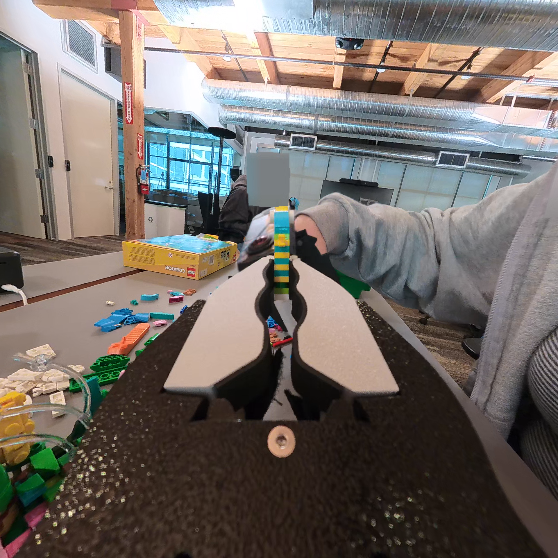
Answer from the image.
the orange separator at (128, 338) camera distance (millimeters):
274
front-most of the yellow lego box at (181, 256), the grey table at (60, 326):
grey table
the green build at (45, 461) depth from viewpoint (millimeters):
125
lens-to-grey sleeve at (407, 250) distance (millimeters):
343
